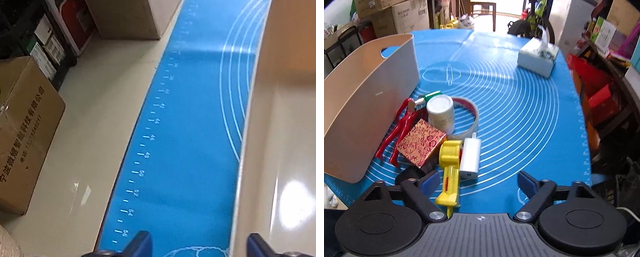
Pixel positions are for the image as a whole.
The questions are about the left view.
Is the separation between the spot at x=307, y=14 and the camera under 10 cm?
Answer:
No.
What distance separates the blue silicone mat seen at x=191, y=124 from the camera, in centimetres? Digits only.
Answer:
31.7
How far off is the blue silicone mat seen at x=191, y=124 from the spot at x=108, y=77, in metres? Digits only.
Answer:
0.772
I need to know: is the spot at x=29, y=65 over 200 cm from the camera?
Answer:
No.
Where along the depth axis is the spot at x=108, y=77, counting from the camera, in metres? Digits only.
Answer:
1.044
